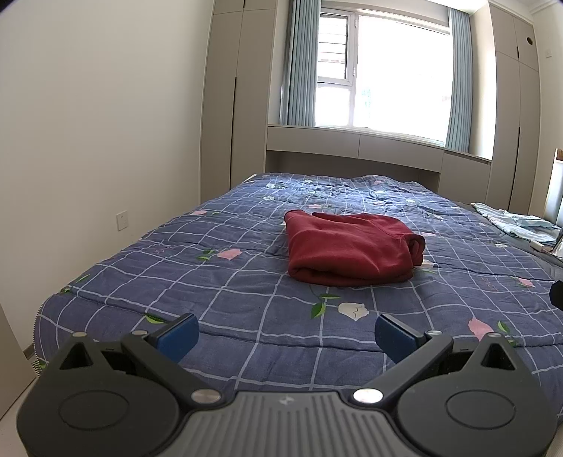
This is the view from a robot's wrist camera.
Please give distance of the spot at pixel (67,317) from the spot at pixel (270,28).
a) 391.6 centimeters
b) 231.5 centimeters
b
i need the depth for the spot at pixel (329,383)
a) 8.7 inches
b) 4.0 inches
a
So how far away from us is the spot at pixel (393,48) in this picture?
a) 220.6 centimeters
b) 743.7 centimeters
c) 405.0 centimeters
a
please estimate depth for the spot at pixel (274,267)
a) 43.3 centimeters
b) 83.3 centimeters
a
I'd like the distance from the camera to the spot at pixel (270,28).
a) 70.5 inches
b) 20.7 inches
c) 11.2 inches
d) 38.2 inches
a
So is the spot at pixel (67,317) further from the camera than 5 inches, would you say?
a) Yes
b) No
a
